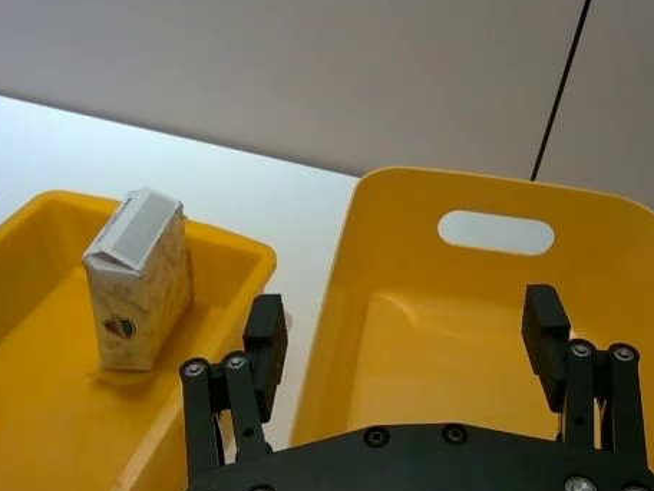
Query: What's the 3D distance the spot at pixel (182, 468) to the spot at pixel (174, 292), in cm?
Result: 10.7 cm.
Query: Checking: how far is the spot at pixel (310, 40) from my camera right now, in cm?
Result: 47.8 cm.
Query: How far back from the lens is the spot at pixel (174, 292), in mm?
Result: 376 mm.
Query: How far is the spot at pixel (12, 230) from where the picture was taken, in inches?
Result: 15.2 in.
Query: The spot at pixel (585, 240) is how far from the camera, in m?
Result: 0.380 m.
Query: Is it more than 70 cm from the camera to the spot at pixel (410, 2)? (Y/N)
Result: N.
